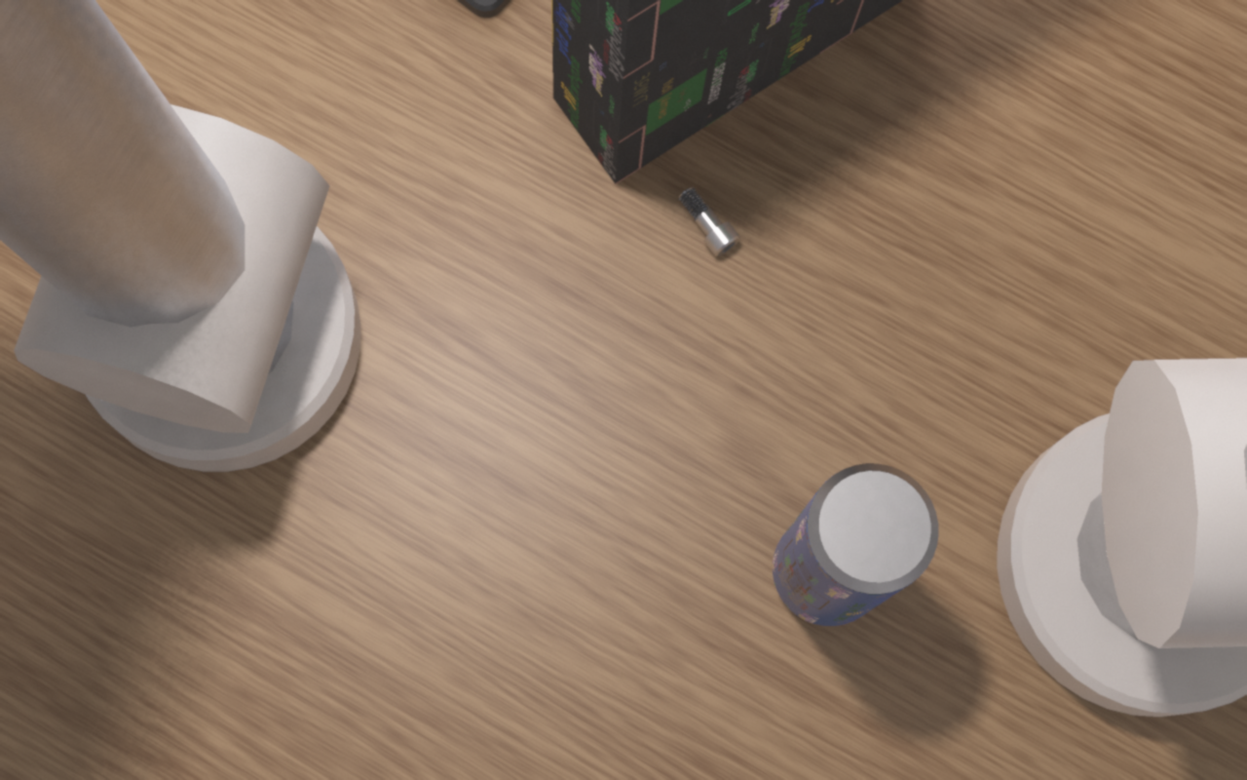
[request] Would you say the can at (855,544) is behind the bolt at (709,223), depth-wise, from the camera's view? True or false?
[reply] false
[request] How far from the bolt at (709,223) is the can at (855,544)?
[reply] 8.6 inches
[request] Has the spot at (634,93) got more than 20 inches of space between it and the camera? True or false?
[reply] true
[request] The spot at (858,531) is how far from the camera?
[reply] 27.8 inches
